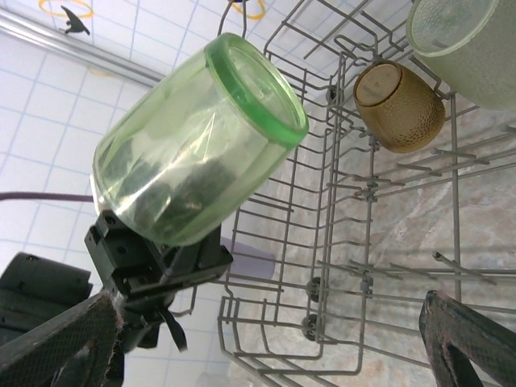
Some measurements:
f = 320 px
### Seen from the camera, does reaching the amber cup from its right put the hand between the pale green translucent plastic tumbler and the amber cup?
No

### With left and right reversed by mistake, which of the pale green translucent plastic tumbler or the amber cup would be picked as 'the one on the left'?
The amber cup

### To slide the dish rack at <359, 222> to the horizontal centre of the photo, which way should it move, left or right?
Left

### Which way should the gripper drift, left or right, to bump into the dish rack at <359, 222>?
Right

